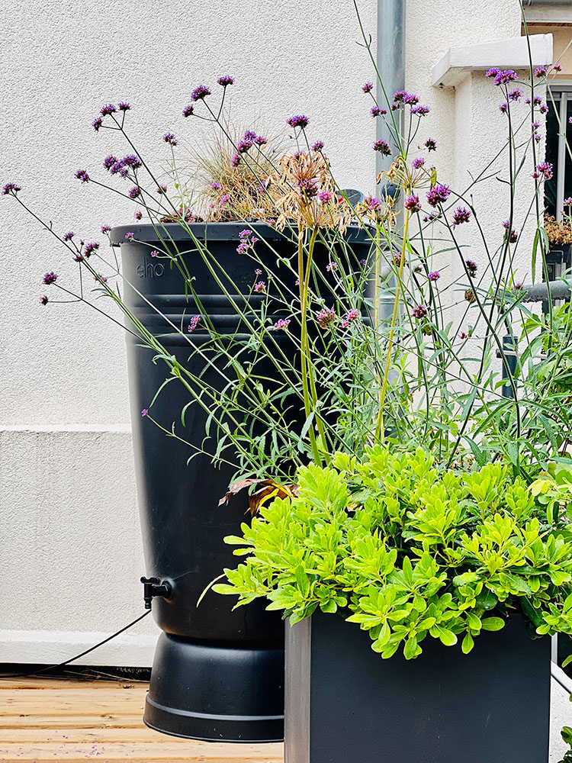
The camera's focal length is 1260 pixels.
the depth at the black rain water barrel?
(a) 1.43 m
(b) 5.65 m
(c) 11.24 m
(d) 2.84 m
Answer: (d) 2.84 m
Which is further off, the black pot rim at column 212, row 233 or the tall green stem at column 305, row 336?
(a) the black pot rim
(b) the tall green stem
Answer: (a) the black pot rim
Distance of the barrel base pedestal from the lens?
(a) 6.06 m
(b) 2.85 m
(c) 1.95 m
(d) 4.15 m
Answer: (b) 2.85 m
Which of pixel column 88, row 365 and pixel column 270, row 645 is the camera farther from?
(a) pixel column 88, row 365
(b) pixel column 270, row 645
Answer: (a) pixel column 88, row 365
